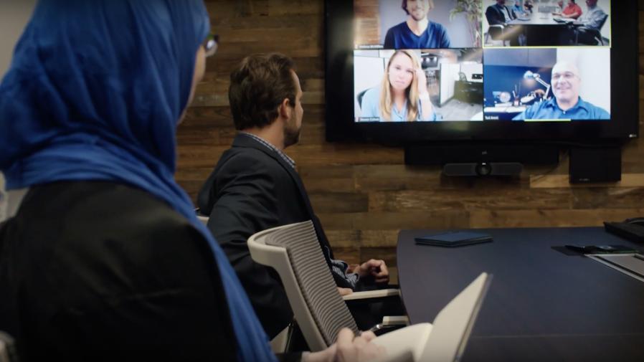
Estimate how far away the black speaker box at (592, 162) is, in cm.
382.8
